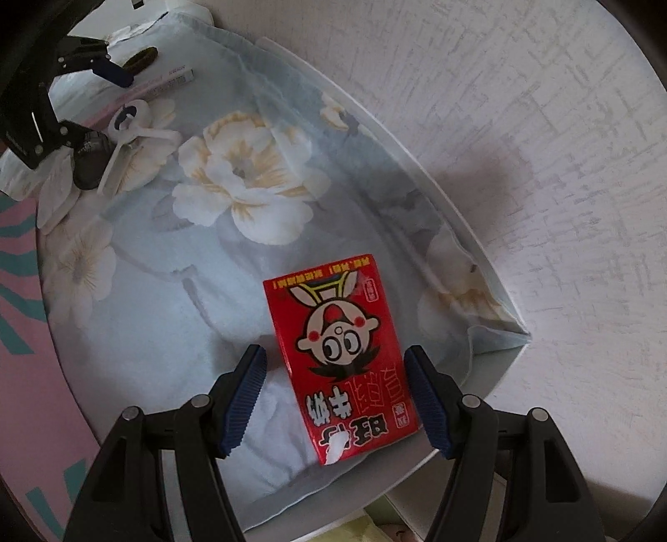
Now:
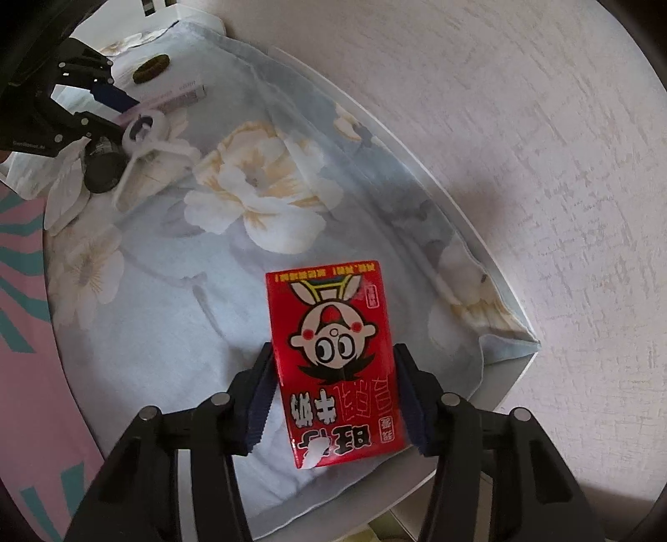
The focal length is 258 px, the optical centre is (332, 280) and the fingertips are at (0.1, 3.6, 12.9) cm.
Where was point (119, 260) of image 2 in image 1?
[111, 255]
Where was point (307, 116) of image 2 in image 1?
[294, 105]
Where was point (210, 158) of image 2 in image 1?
[194, 144]
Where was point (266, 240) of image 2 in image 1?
[254, 232]
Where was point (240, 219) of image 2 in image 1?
[228, 211]
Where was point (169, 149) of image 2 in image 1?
[153, 135]
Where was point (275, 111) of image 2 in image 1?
[263, 101]
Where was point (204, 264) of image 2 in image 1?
[193, 257]
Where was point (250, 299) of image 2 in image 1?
[240, 291]
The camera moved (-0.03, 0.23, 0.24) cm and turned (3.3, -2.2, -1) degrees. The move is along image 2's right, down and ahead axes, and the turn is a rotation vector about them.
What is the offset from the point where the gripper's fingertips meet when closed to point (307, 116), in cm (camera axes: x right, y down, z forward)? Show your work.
Match in image 1: (294, 105)
Lens distortion: too large to triangulate
Depth by eye ≈ 15.9 cm
Right of the camera ≈ -1.9 cm
Down from the camera ≈ -12.0 cm
From the fingertips = (right, down, depth) - fingertips = (-1.9, -12.0, 15.9) - (0.1, 3.6, 12.9) = (-2.0, -15.6, 3.0) cm
Is that point where the fingertips would close? no
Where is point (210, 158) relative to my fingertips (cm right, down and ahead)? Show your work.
Match in image 1: (194, 144)
Lens distortion: too large to triangulate
Depth by eye ≈ 15.0 cm
Right of the camera ≈ -8.5 cm
Down from the camera ≈ -8.5 cm
From the fingertips = (right, down, depth) - fingertips = (-8.5, -8.5, 15.0) - (0.1, 3.6, 12.9) = (-8.6, -12.1, 2.1) cm
Is that point where the fingertips would close? no
